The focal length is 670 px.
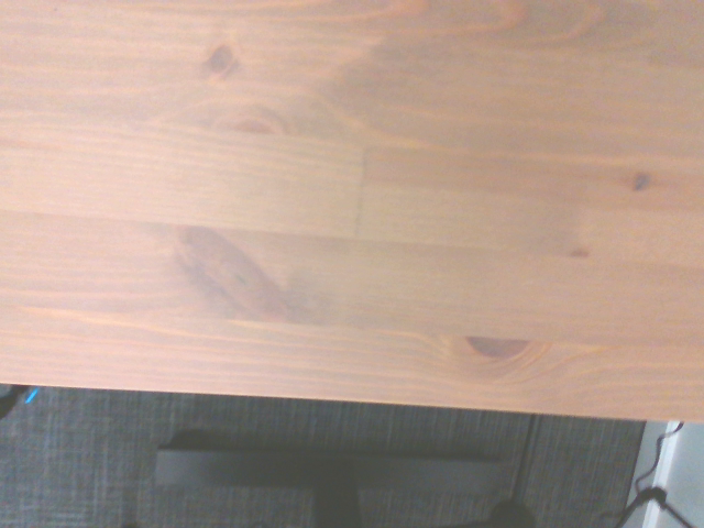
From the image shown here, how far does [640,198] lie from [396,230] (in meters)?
0.121

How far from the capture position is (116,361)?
0.328m

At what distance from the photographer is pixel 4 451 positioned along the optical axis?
1.050m

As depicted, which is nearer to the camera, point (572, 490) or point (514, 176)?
point (514, 176)

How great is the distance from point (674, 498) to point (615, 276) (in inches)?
38.92

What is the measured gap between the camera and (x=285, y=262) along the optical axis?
0.323 meters

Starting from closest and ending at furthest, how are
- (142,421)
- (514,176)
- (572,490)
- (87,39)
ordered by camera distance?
(87,39) → (514,176) → (142,421) → (572,490)

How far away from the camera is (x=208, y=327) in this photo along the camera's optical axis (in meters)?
0.328

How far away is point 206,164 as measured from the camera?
0.309 meters

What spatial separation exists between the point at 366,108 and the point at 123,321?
155 mm

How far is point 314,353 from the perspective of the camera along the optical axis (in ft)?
1.100

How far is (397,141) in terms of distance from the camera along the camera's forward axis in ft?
1.032

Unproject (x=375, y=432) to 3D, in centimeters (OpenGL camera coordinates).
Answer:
(3.7, -29.0, -110.9)

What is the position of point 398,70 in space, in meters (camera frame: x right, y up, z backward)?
(0.021, 0.086, -0.307)

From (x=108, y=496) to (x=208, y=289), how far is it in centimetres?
91.0

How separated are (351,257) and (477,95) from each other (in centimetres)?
9.7

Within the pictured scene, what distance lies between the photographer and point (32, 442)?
1051 millimetres

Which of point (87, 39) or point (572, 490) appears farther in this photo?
point (572, 490)

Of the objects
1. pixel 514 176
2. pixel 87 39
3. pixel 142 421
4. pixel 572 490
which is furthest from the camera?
pixel 572 490

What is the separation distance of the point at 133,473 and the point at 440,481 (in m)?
0.501

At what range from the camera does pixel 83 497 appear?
1.084m

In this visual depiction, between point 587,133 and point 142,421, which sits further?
point 142,421

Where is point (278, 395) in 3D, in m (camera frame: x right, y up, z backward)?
(-0.038, -0.069, -0.338)
